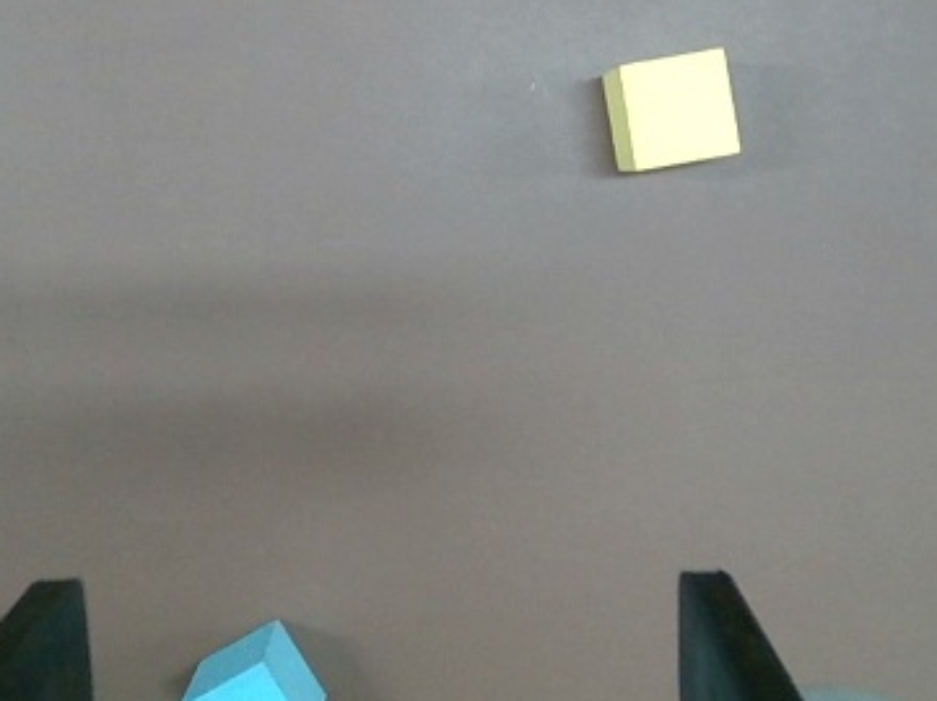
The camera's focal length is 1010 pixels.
Does the yellow cube at pixel (668, 102) lie closer than 0.2 m to the tips of the claw?
Answer:
no
